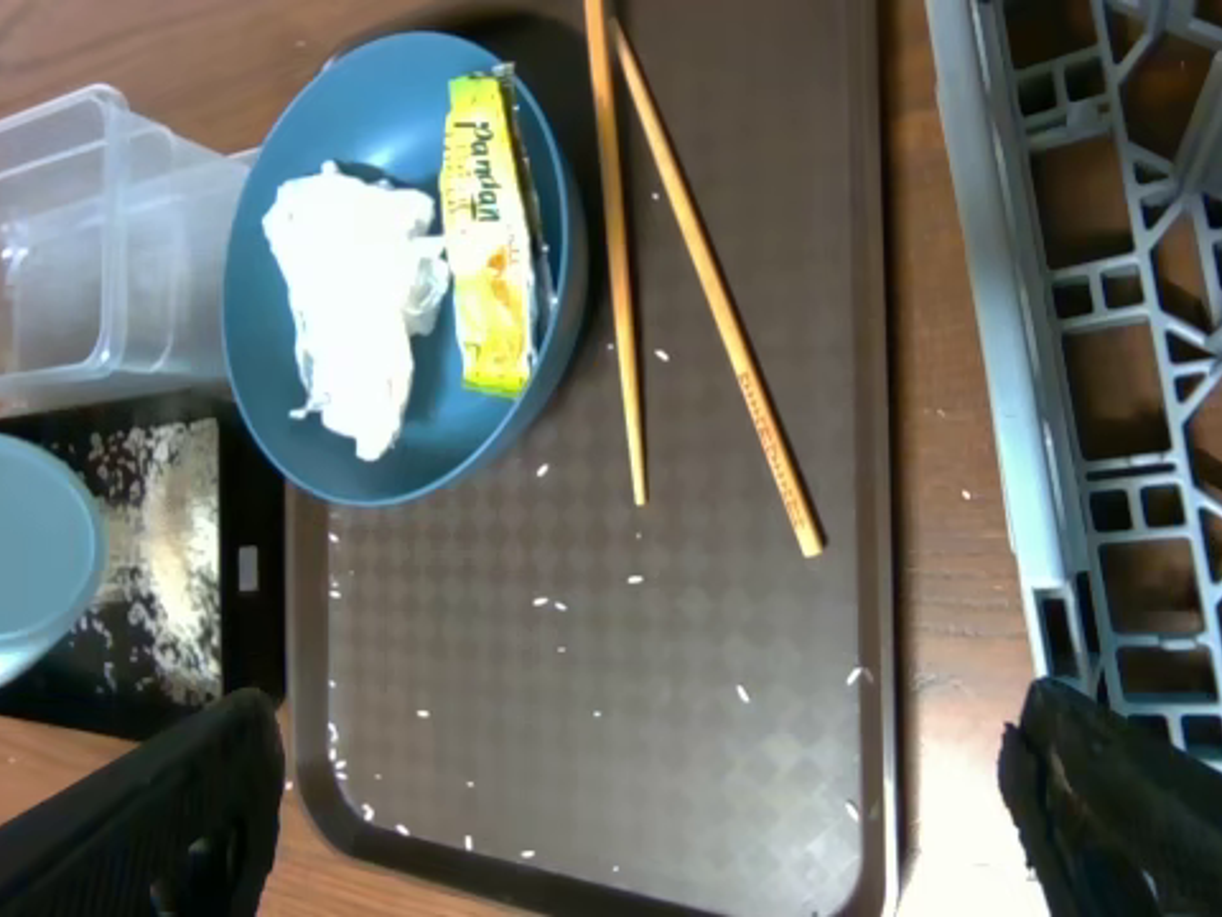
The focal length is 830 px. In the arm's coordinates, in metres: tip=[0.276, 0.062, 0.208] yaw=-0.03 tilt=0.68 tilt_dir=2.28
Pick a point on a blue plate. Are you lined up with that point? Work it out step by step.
Blue plate: at (365, 118)
Going straight down, the gripper lands at: (933, 589)
Gap right in the picture ≈ -0.246 m
Gap up in the picture ≈ 0.209 m
Picture right, in the arm's axes = (cos(yaw), sin(yaw)) = (cos(-0.03), sin(-0.03)) = (1.000, -0.030)
Picture up, in the arm's axes = (-sin(yaw), cos(yaw)) = (0.030, 1.000)
Move = gap right × picture right + gap up × picture up = -0.246 × (1.000, -0.030) + 0.209 × (0.030, 1.000) = (-0.240, 0.216) m
Target = tip + move = (0.276, 0.062) + (-0.240, 0.216) = (0.036, 0.278) m
Length of the move = √((-0.240)² + 0.216²) = 0.323 m
Lined up (within 0.02 m)? 0.323 ≥ 0.02, so no
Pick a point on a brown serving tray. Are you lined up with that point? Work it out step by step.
Brown serving tray: at (614, 737)
Going straight down, the gripper lands at: (933, 589)
Gap right in the picture ≈ -0.125 m
Gap up in the picture ≈ -0.068 m
Picture right, in the arm's axes = (cos(yaw), sin(yaw)) = (cos(-0.03), sin(-0.03)) = (1.000, -0.030)
Picture up, in the arm's axes = (-sin(yaw), cos(yaw)) = (0.030, 1.000)
Move = gap right × picture right + gap up × picture up = -0.125 × (1.000, -0.030) + (-0.068) × (0.030, 1.000) = (-0.127, -0.064) m
Target = tip + move = (0.276, 0.062) + (-0.127, -0.064) = (0.149, -0.002) m
Length of the move = √((-0.127)² + (-0.064)²) = 0.142 m
Lined up (within 0.02 m)? 0.142 ≥ 0.02, so no
